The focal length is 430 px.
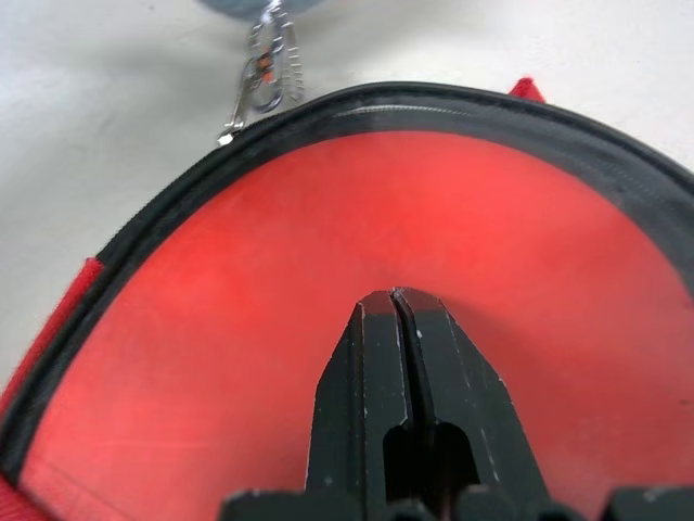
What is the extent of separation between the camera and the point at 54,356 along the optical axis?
4.03 inches

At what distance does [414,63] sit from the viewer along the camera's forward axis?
0.550 ft

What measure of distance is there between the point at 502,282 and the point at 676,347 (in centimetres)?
4.1

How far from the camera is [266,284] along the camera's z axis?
0.375ft

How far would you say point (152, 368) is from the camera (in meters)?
0.103

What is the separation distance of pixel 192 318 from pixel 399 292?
2.12 inches

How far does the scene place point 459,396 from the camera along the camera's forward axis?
6.4cm

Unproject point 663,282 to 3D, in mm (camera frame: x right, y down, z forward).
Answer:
(79, 6, 104)

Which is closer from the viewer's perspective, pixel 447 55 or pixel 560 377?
pixel 560 377

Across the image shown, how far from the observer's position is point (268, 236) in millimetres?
119

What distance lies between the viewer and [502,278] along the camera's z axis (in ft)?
0.352

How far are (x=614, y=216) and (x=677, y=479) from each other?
6.5 centimetres

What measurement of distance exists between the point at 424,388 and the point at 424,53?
0.148m

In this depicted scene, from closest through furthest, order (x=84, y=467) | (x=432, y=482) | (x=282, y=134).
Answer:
(x=432, y=482), (x=84, y=467), (x=282, y=134)

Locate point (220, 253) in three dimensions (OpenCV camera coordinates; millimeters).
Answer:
(-33, -2, 115)

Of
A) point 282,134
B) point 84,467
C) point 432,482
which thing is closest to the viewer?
point 432,482

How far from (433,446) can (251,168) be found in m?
0.092

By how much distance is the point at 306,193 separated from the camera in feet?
0.408

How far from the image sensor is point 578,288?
4.18 inches

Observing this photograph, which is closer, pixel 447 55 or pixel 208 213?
pixel 208 213

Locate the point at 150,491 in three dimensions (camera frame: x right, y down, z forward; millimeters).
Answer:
(-41, 49, 90)

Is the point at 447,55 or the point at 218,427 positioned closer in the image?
the point at 218,427

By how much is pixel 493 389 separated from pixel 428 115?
0.300ft
